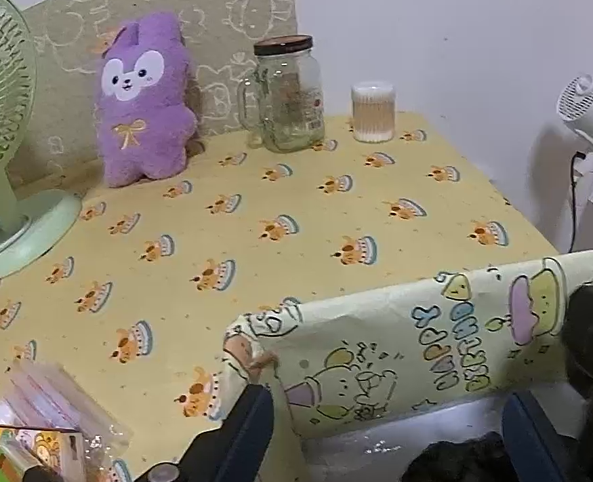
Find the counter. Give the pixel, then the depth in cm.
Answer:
(244, 230), 38.9 cm

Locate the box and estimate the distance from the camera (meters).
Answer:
(415, 344), 0.162 meters

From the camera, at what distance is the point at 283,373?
16.4 centimetres

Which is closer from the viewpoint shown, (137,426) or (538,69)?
(137,426)

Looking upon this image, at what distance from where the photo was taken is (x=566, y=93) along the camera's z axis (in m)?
0.536

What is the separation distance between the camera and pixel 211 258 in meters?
0.361

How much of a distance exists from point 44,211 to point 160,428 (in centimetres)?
37.3

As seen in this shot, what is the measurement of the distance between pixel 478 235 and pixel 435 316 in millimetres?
210

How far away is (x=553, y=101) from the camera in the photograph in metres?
0.644

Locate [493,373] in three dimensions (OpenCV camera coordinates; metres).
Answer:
(0.094, 0.064, 0.179)

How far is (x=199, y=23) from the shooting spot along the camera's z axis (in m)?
0.525

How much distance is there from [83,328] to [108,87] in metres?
0.322

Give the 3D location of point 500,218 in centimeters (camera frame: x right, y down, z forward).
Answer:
(18.7, -2.4, 35.4)

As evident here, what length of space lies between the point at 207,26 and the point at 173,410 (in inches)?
19.77

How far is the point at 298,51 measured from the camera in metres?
0.460

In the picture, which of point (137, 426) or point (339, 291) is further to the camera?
point (339, 291)

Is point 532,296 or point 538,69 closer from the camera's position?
point 532,296

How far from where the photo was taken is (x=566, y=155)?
2.351ft

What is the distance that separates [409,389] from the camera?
17.6 centimetres
